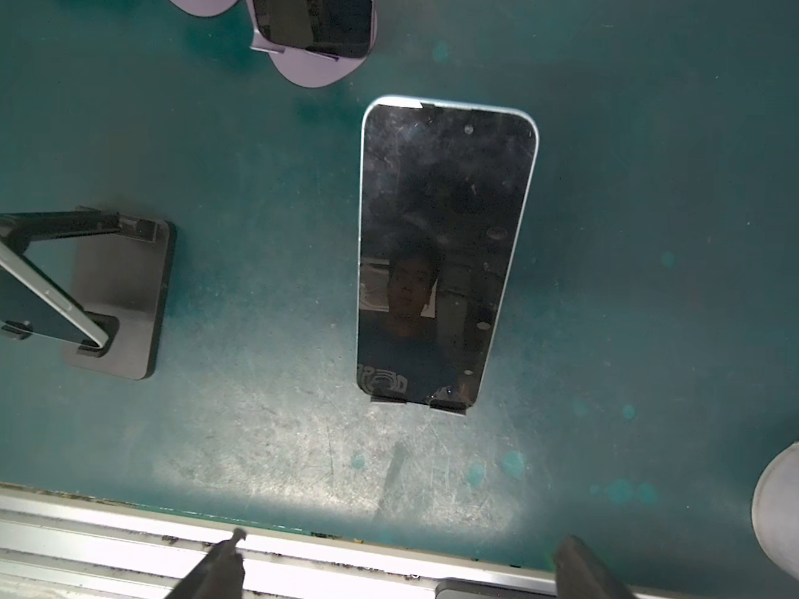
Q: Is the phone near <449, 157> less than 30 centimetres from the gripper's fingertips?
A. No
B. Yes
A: B. Yes
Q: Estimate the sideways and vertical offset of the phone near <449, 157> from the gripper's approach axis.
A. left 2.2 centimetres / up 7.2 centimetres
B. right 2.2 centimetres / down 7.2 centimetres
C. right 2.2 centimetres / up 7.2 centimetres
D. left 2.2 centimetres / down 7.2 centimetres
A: C. right 2.2 centimetres / up 7.2 centimetres
